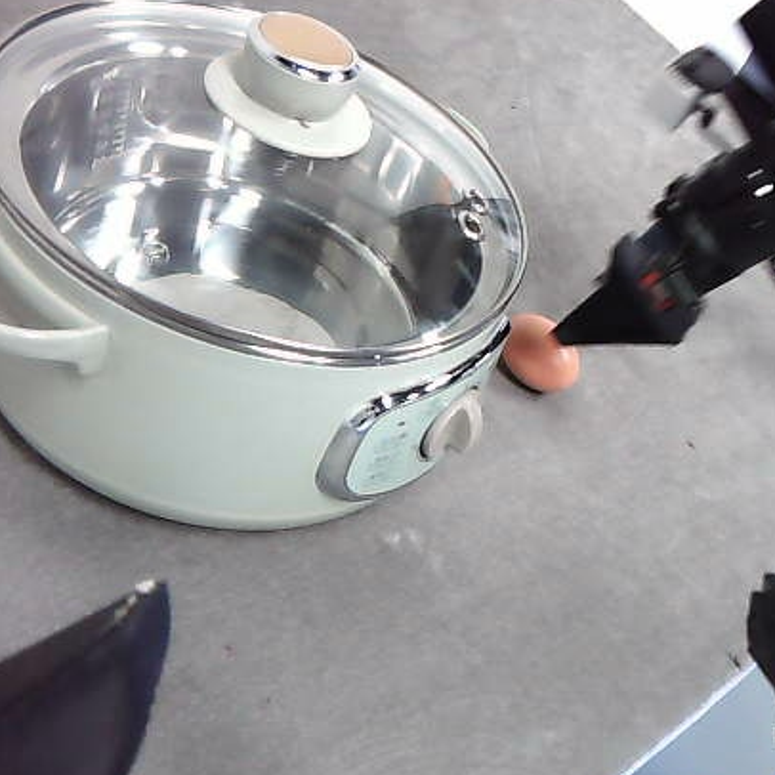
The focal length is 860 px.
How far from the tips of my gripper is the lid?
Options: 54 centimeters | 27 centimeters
27 centimeters
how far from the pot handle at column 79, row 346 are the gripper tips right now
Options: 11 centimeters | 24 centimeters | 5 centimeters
24 centimeters
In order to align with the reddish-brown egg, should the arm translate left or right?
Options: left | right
right
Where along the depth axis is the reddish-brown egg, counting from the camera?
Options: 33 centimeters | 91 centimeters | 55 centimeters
55 centimeters
